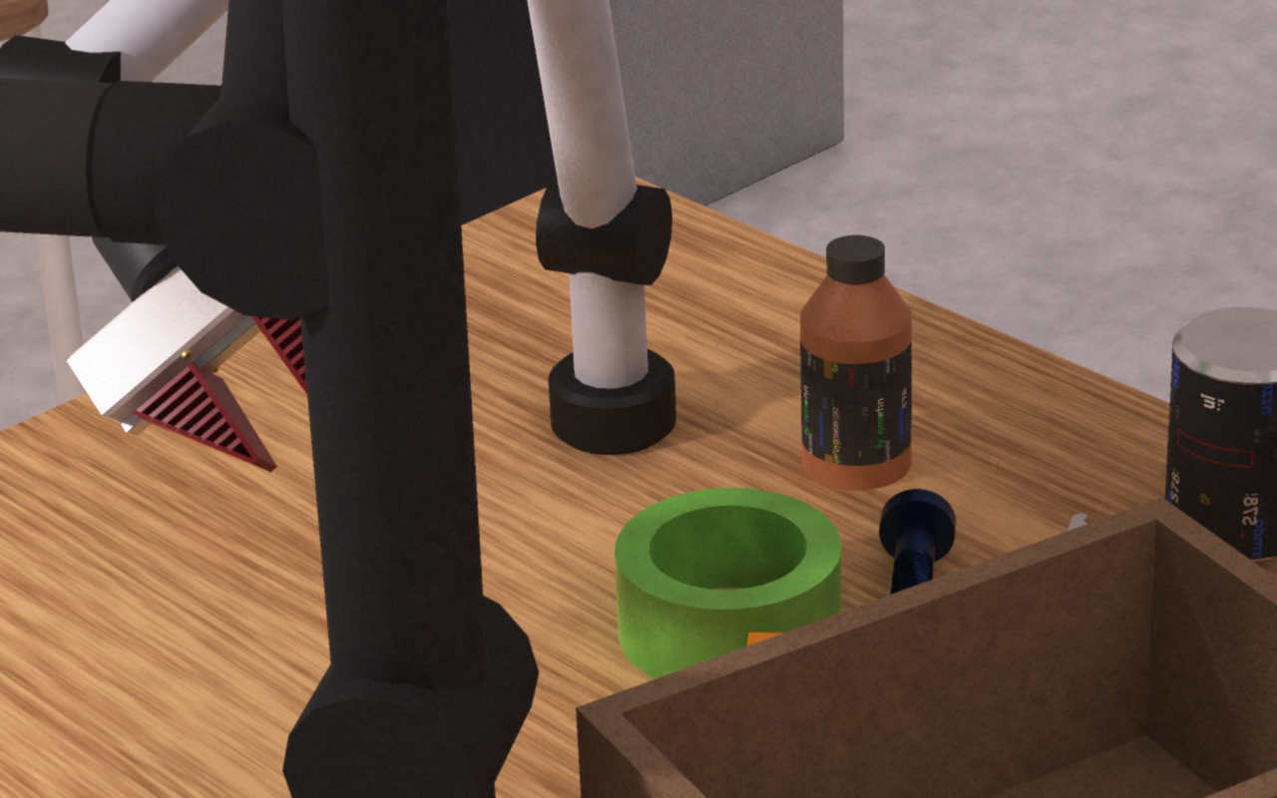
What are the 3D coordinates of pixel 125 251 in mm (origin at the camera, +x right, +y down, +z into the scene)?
(-225, -65, 1459)

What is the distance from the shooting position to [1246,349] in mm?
1621

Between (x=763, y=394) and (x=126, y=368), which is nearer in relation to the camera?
(x=126, y=368)

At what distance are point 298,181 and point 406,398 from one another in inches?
3.72

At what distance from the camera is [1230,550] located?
144.6cm

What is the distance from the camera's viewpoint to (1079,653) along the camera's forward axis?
4.861 feet

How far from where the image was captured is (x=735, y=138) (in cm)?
340.1

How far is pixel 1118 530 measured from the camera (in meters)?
1.463

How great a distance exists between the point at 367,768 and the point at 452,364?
6.84 inches

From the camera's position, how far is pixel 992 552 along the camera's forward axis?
167.4cm

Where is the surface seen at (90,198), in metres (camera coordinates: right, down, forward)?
(-0.204, -0.075, 1.237)

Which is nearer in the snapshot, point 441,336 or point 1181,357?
point 441,336

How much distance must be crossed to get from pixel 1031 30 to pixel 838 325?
2140 millimetres

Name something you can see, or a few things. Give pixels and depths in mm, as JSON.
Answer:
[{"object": "bottle", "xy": [856, 372], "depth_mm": 1695}]

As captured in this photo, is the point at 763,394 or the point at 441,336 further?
the point at 763,394

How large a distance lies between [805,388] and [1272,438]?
9.71 inches

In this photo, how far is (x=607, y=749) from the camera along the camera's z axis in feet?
4.409

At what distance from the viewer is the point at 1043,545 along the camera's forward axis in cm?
145.5
